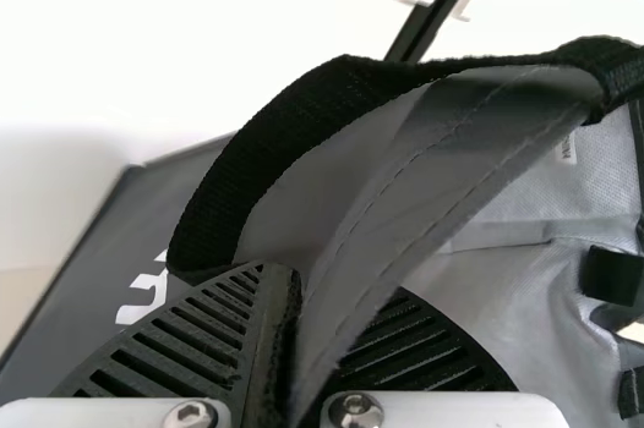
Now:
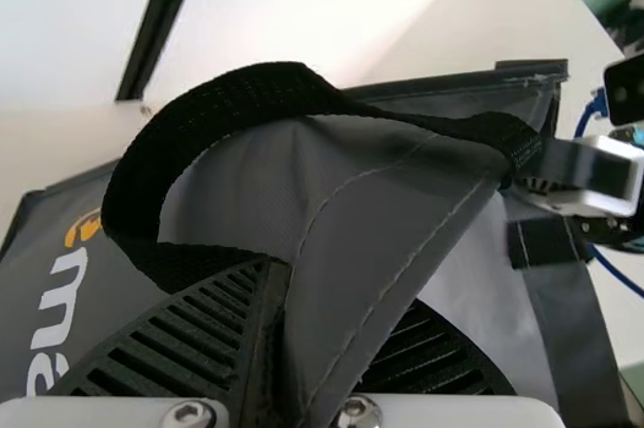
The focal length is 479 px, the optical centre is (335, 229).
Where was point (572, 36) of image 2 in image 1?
out of view
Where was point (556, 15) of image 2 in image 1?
out of view
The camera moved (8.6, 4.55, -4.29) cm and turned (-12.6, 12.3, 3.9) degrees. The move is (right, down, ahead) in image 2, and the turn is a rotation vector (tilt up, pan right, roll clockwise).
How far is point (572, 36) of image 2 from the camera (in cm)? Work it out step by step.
In image 1: out of view, so can't triangulate
Depth by eye ≈ 77.4 cm
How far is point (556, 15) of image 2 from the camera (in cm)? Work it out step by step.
In image 1: out of view, so can't triangulate
Depth by eye ≈ 77.3 cm
